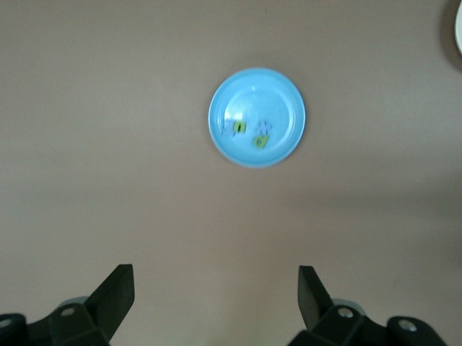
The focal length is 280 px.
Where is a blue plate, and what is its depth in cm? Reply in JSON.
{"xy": [281, 89], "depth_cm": 57.1}
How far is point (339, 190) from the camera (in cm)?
60.5
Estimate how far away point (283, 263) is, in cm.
64.5
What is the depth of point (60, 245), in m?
0.700
